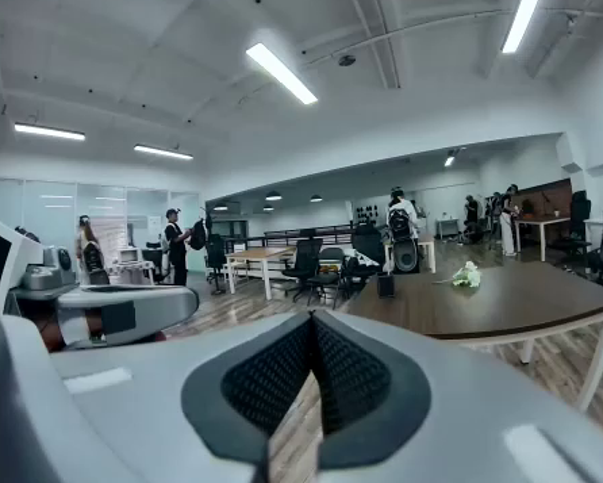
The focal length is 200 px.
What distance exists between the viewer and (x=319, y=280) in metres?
3.021

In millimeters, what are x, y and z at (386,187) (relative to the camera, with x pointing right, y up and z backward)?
(2311, 1446, -5166)

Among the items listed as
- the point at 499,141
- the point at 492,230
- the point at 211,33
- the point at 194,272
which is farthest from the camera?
the point at 194,272

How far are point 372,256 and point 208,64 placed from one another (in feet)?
13.867

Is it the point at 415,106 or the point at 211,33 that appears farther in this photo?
the point at 415,106

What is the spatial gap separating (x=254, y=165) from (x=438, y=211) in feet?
17.097

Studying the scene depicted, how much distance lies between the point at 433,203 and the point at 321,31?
16.765 ft

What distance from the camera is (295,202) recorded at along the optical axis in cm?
607.9

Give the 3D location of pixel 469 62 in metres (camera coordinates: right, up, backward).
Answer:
(2.866, 2.945, -2.018)

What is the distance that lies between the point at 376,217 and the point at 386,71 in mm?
3568

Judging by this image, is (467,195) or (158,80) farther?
(467,195)

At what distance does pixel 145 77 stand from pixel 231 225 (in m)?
4.508

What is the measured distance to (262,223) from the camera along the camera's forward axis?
6489 millimetres

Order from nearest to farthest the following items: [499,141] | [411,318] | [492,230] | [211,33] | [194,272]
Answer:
[411,318], [211,33], [499,141], [492,230], [194,272]

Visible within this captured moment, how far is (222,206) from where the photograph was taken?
6.208 meters

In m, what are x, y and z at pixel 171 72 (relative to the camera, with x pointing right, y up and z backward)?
(-2.272, 2.742, -2.432)

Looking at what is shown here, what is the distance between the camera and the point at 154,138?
4.267m

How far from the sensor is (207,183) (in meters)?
5.818

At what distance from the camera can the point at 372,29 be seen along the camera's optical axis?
176.5 cm

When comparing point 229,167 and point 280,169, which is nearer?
point 280,169

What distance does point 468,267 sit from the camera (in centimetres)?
103.8

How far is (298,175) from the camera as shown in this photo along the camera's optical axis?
4192 mm

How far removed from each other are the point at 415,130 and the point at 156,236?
249.48 inches
